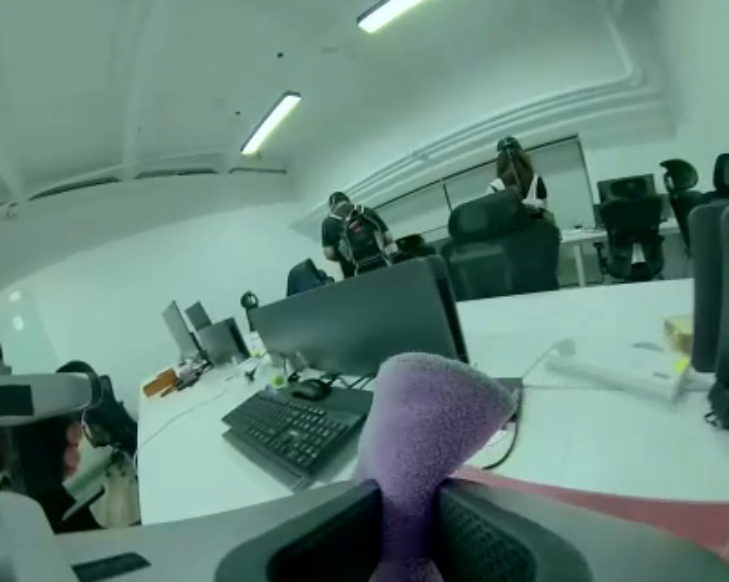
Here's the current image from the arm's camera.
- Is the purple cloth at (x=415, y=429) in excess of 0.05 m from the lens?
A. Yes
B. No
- A
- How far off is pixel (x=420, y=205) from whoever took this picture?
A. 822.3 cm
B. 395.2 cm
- B
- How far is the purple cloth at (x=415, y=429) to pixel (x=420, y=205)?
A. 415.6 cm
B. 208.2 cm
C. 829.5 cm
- A
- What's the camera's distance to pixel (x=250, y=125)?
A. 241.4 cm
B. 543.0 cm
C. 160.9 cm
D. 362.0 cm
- D
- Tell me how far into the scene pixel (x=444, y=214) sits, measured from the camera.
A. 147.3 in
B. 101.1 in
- A
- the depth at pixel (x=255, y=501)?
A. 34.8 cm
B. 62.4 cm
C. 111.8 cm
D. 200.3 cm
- A
